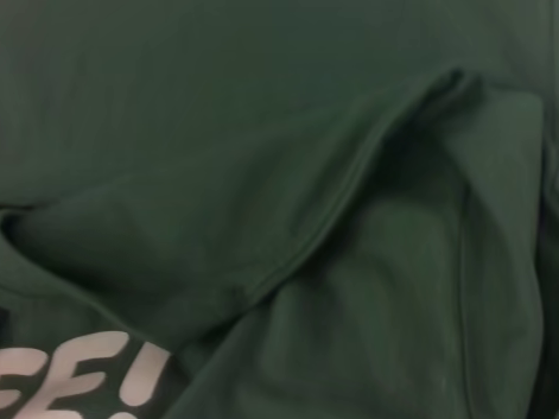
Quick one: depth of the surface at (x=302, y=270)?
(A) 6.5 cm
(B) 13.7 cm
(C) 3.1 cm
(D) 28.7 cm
(D) 28.7 cm
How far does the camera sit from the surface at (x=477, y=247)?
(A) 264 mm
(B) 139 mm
(A) 264 mm
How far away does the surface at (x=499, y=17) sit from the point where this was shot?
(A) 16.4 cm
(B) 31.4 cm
(B) 31.4 cm
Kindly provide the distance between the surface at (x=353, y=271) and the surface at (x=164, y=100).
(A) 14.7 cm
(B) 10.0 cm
(A) 14.7 cm
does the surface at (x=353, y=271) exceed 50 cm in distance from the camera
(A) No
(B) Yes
(A) No
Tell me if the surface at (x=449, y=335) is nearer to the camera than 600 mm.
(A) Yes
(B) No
(A) Yes
